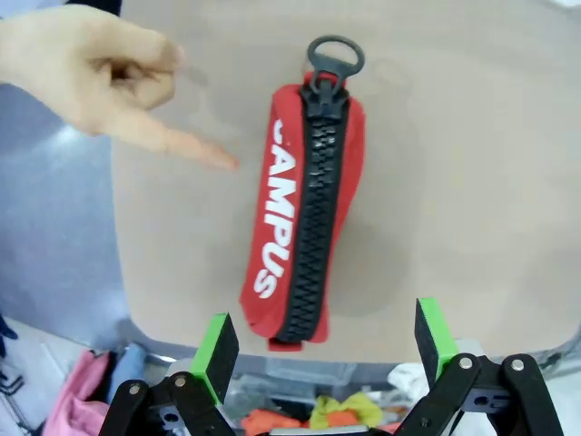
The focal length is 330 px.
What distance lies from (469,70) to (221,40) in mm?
236

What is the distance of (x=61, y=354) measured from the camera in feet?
5.37

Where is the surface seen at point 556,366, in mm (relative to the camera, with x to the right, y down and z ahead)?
(1458, 791, 1265)

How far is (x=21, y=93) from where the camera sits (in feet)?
3.91

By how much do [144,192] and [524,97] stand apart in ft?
1.32

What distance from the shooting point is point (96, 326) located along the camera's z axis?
1.52 m

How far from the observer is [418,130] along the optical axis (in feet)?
0.91

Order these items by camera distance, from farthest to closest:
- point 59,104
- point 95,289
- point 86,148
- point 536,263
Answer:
point 95,289 → point 86,148 → point 536,263 → point 59,104

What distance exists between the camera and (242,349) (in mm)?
352

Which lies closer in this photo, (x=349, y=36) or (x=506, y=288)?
(x=349, y=36)

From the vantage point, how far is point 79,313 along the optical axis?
4.945 ft

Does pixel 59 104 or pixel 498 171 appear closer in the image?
pixel 59 104

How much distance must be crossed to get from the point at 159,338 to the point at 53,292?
1669 millimetres

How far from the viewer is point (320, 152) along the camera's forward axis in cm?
19.6

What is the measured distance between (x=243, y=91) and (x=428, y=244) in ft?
0.75

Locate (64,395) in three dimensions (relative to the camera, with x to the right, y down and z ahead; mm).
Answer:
(-975, 740, 1032)

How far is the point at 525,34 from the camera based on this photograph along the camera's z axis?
240 mm

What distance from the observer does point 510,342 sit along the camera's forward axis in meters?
0.33

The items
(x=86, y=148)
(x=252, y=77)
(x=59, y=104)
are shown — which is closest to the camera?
(x=59, y=104)

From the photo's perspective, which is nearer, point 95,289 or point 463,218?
point 463,218

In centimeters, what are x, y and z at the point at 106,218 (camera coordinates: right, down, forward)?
(-83.7, -2.1, 132.8)

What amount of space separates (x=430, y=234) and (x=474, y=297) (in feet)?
0.31

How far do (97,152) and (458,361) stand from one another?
1.51 meters
